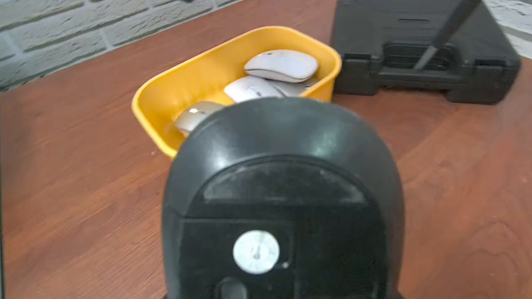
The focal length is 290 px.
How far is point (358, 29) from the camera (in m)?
0.421
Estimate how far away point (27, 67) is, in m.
0.572
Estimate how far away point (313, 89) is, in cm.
33.0
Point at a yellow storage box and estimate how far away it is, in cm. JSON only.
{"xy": [192, 82], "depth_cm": 40.4}
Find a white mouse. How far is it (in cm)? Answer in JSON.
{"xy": [289, 65], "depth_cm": 39.3}
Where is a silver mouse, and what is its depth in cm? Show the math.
Position in the image: (186, 117)
Edges: (178, 129), (212, 102)
Span in pixels = √((212 − 178)² + (129 − 102)²) = 43 px
Physical span ≈ 5.7 cm
Depth = focal length × physical span / span in pixels = 290 × 5.7 / 43 = 38.4 cm
